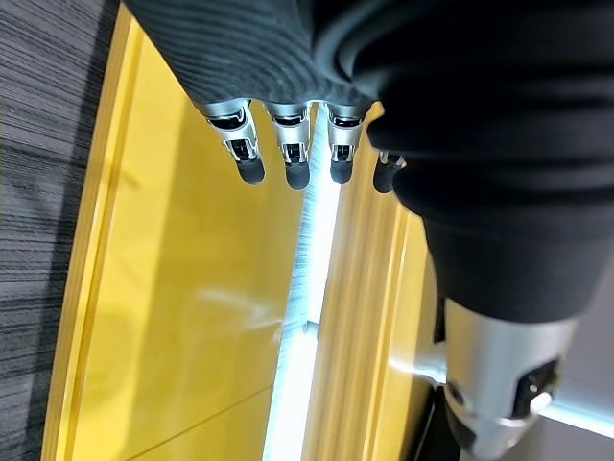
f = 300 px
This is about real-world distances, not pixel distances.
the point at (336,151)–the point at (49,234) distance:
49 centimeters
the point at (449,317) distance to camera:
7 centimeters
which farther the point at (336,151) or the point at (514,260):
the point at (336,151)
the point at (49,234) camera distance:
45 centimeters
range to the point at (486,370):
7 centimeters
the point at (439,274) observed depth:
7 centimeters
the point at (303,142) depth:
16 centimeters
the point at (439,274) to the point at (303,142) dist:
12 centimeters
